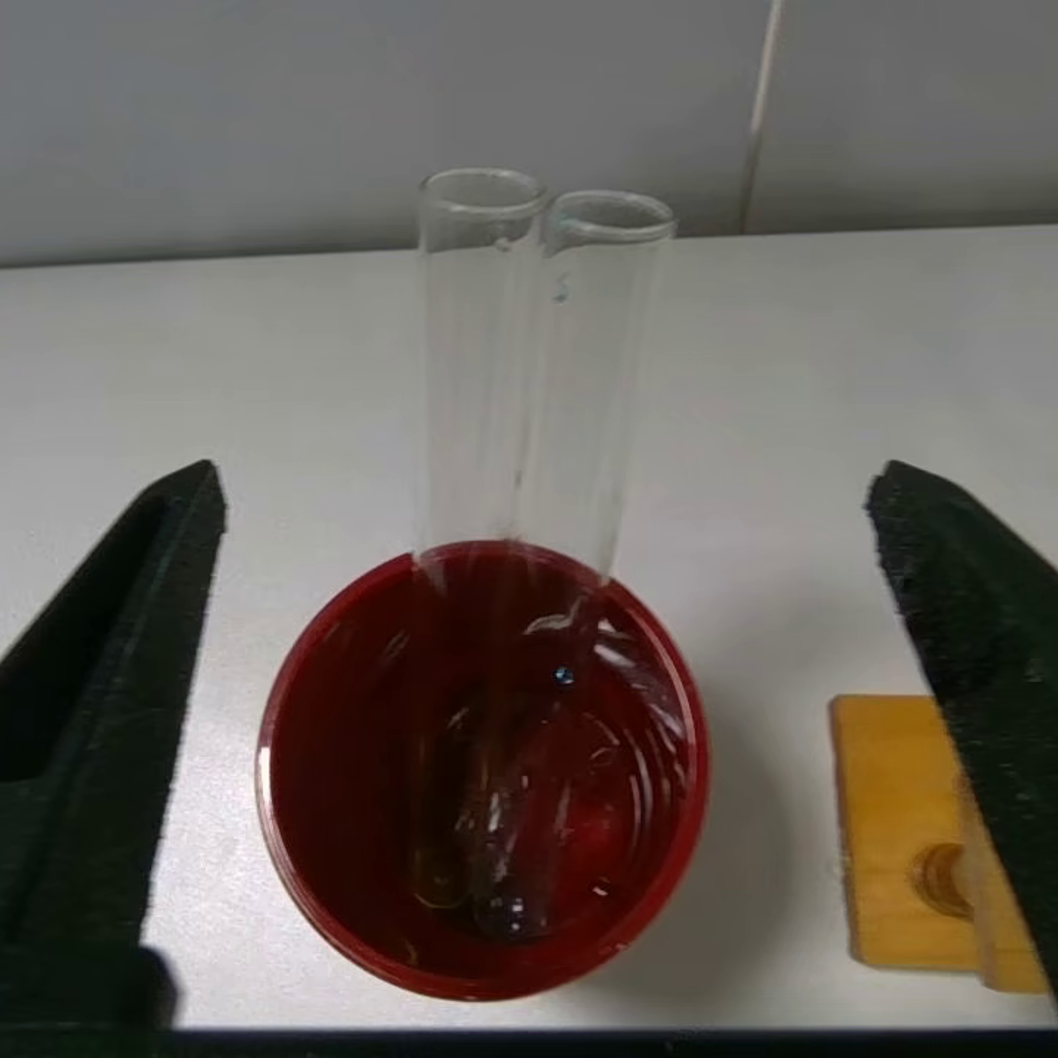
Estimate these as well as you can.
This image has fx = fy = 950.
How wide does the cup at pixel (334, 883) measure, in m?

I'd put it at 0.081 m.

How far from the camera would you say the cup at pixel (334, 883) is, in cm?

Looks like 18.2 cm.

